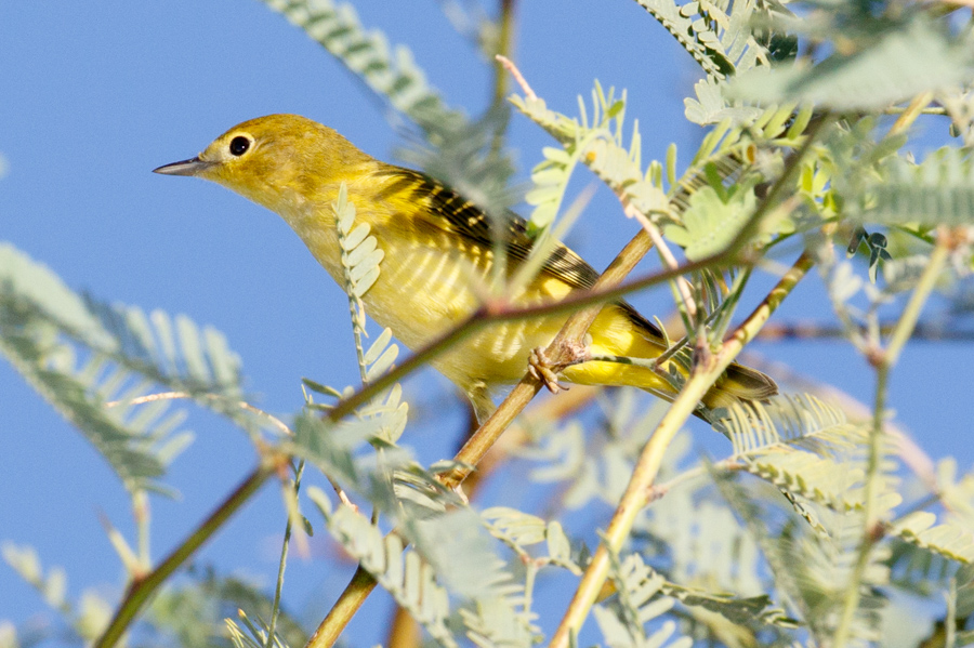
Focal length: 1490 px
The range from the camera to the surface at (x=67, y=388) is 12.9 centimetres.
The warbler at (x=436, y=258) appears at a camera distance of 23.3 centimetres.
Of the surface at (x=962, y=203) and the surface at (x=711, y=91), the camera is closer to the surface at (x=962, y=203).
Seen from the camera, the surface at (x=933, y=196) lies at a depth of 12.6 centimetres.
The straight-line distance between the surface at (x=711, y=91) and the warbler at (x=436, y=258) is 8.3 centimetres.
